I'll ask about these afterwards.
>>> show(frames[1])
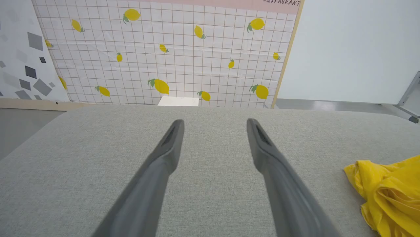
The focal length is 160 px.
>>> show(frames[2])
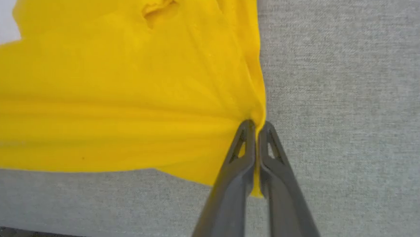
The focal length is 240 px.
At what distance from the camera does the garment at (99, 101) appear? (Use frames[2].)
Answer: 5.5 inches.
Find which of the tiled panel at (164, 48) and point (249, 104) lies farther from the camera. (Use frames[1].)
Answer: Point (249, 104).
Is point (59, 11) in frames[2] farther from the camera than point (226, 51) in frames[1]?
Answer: No.
